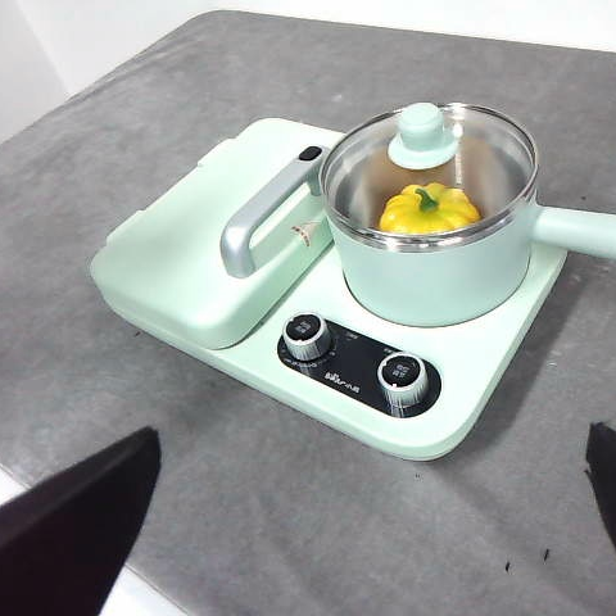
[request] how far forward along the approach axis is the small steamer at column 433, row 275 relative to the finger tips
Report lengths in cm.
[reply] about 27.2 cm
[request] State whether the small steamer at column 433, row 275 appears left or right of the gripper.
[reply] right
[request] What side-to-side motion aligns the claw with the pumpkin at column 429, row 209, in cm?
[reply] 4.4 cm to the right
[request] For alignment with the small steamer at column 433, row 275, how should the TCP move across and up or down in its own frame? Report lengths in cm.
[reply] 4.1 cm to the right, 5.1 cm down
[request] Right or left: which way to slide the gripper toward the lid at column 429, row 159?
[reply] right
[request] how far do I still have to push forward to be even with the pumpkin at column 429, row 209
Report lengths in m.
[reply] about 0.336 m
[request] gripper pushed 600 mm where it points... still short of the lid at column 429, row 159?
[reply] no
